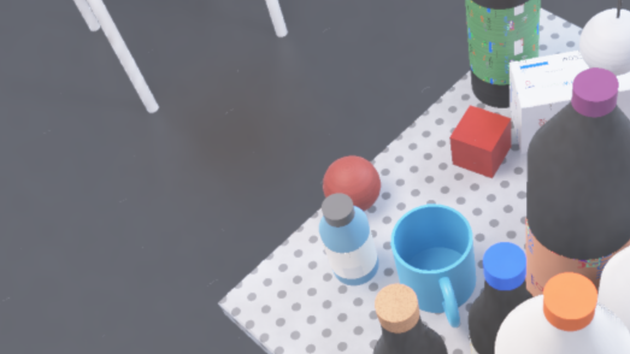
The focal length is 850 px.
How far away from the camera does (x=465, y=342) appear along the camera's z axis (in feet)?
2.637

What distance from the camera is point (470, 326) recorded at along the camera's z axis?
2.167 ft

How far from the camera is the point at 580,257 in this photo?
657 millimetres

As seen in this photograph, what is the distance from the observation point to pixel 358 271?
843 millimetres

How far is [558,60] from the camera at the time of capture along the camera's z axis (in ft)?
2.903

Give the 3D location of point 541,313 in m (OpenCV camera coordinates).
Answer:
(0.134, 0.081, 0.496)

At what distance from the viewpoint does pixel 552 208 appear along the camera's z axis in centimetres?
62.3

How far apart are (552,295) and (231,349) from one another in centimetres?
127.8

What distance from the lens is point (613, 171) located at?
58.7 cm

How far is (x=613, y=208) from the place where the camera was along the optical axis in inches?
23.80

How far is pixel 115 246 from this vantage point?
74.79 inches

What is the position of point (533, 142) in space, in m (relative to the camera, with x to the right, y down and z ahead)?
(0.163, -0.026, 0.632)

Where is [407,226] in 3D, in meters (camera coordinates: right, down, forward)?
(0.090, 0.049, 0.822)
